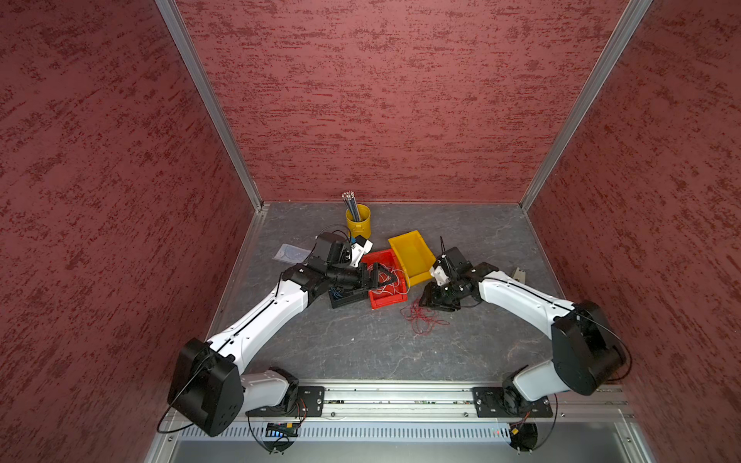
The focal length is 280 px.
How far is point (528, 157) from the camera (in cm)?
109.4
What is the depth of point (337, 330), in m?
0.882
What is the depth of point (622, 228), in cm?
77.7
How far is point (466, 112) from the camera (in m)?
0.939
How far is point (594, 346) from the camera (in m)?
0.466
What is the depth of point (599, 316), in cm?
46.1
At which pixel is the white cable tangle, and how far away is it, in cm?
(396, 324), 89.5 cm
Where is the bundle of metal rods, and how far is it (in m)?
(349, 196), 1.011 m
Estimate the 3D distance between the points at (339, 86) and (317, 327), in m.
0.760
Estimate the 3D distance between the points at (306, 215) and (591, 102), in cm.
109.1
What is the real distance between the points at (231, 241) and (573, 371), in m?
1.076
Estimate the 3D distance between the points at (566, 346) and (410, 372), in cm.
47.6
